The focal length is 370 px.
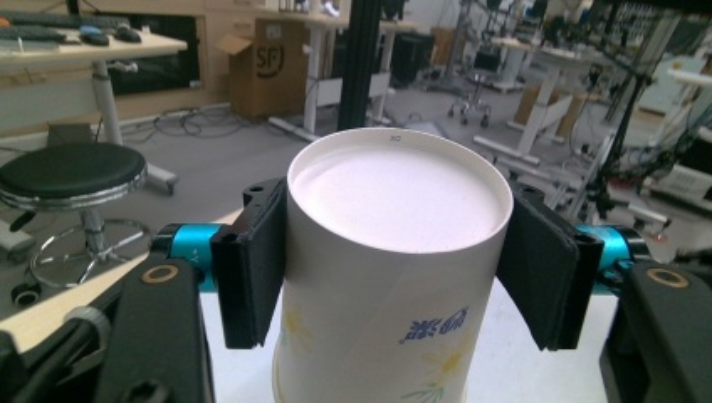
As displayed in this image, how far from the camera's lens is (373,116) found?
9.304 ft

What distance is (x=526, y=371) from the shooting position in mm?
333

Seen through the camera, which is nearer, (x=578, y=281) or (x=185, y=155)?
(x=578, y=281)

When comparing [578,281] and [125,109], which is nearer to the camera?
[578,281]

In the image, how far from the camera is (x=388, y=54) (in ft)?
8.58

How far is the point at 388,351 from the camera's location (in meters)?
0.08

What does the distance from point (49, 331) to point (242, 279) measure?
1.181ft

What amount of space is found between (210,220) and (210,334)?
125.5 cm

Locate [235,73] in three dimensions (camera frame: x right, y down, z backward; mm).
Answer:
(-802, -857, -2426)

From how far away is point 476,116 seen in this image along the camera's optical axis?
3351mm

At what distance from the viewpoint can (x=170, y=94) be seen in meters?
2.39

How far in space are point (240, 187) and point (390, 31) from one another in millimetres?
1543

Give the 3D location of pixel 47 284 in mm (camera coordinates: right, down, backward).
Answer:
(-877, 237, -1028)

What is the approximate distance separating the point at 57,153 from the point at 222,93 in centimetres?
184.3

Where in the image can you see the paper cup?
[387, 277]

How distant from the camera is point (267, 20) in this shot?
2.21 meters

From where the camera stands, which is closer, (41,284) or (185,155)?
(41,284)

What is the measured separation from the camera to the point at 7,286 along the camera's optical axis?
1.07 meters
